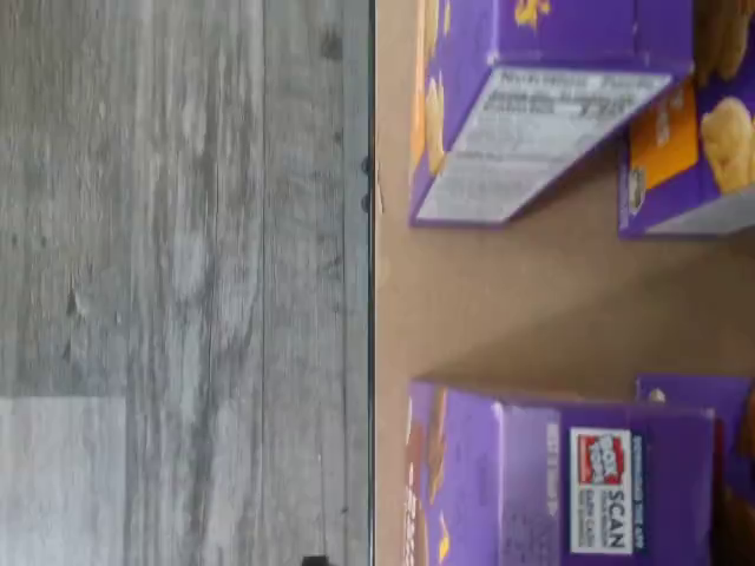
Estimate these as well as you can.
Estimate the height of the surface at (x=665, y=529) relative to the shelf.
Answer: Its height is 20.3 centimetres.
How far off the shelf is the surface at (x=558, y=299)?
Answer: Its height is 0.0 centimetres.
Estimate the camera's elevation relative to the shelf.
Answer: The camera is at 35.0 centimetres.
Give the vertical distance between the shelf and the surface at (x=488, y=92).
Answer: It's 18.2 centimetres up.
